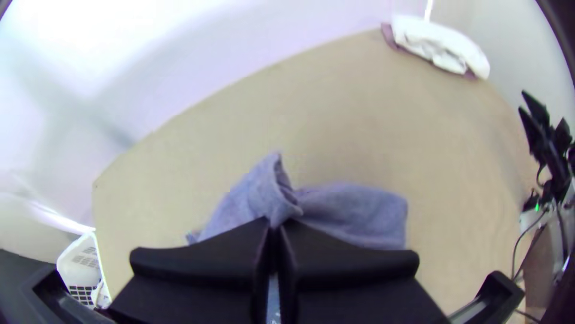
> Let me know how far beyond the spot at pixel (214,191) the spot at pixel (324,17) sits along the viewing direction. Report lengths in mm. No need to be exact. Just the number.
117
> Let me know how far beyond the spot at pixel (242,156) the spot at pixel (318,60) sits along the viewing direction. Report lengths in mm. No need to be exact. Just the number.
65
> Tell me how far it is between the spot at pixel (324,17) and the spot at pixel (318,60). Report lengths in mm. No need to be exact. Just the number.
188
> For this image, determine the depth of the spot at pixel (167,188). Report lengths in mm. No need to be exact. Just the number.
369
